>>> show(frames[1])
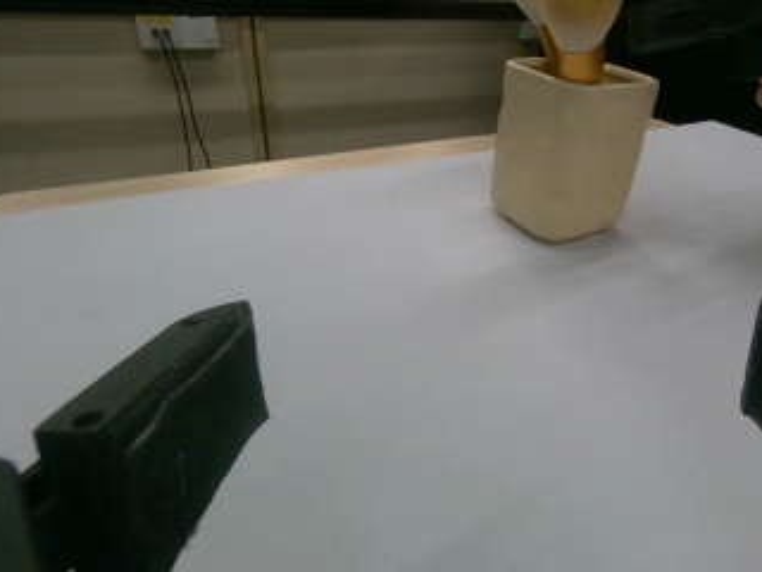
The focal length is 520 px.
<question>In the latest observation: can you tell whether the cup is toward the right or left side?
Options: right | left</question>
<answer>right</answer>
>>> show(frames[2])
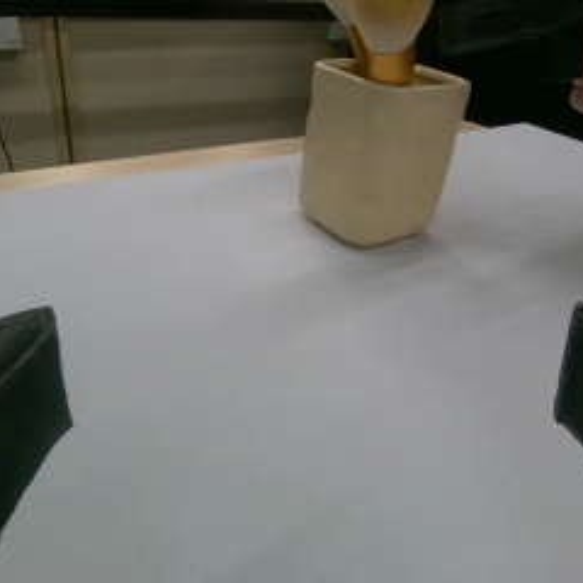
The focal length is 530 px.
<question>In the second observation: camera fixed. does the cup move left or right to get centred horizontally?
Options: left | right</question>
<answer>left</answer>
